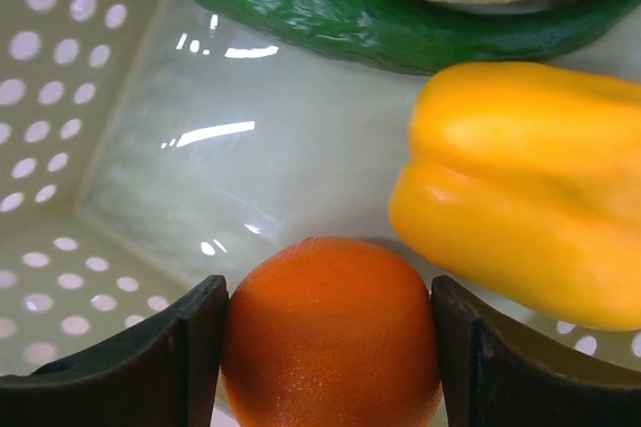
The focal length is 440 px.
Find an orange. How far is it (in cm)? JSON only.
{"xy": [331, 376], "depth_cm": 11.3}
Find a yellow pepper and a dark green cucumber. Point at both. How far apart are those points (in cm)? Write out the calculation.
Yellow pepper: at (540, 188), depth ≈ 10.3 cm
Dark green cucumber: at (308, 6), depth ≈ 13.3 cm
Gap in the image plane ≈ 8.1 cm
Depth gap = 13.3 − 10.3 = 3.0 cm
Straight-line distance = √(gap in the image plane² + depth gap²) = √(8.1² + 3.0²) = 8.6 cm
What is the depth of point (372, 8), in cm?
12.9
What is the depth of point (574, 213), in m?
0.102
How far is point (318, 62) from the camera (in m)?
0.160
